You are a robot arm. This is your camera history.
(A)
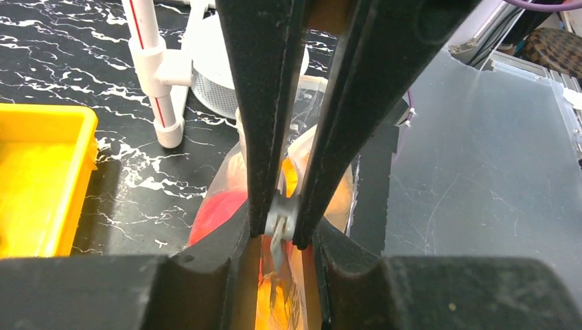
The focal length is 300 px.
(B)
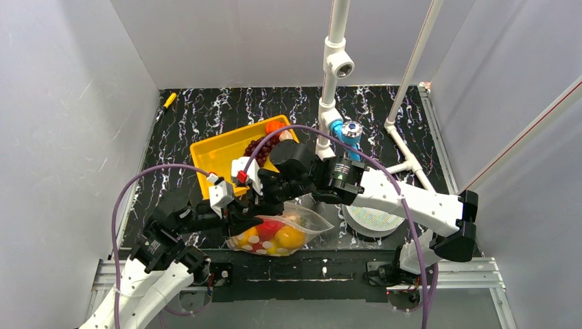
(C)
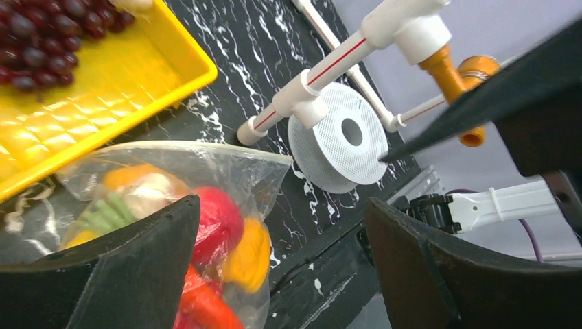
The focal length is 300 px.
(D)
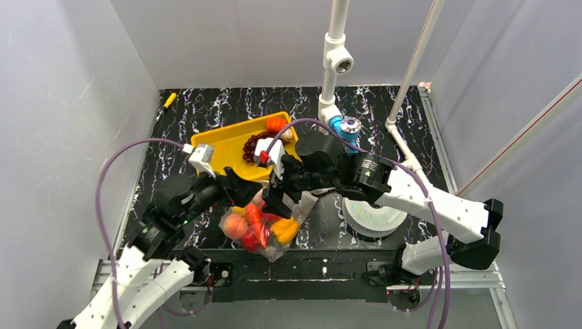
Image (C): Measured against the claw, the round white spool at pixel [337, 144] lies right.
